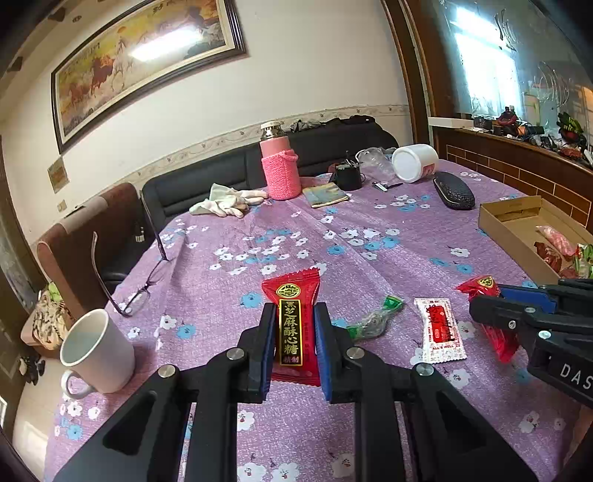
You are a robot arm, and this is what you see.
What's the depth to the pink-sleeved flask at <280, 171>?
Answer:
19.5 in.
Is the purple floral tablecloth at <334, 237> more distant from the camera than 28 in? Reply YES or NO.
Answer:
NO.
What's the range from the camera to the green-wrapped candy at <374, 319>?
Answer:
7.1 in.
In this image, which is closer: the black cup at <348, 176> or the black case at <454, 193>?
Answer:
The black case.
i need the depth for the red label at <439, 330>
Answer:
6.2 in.
farther from camera: the white jar at <415, 163> or the point at <303, 96>?
Answer:
The point at <303, 96>.
How far is the point at <119, 356> from where the picture was taken?
Answer:
6.4 in.
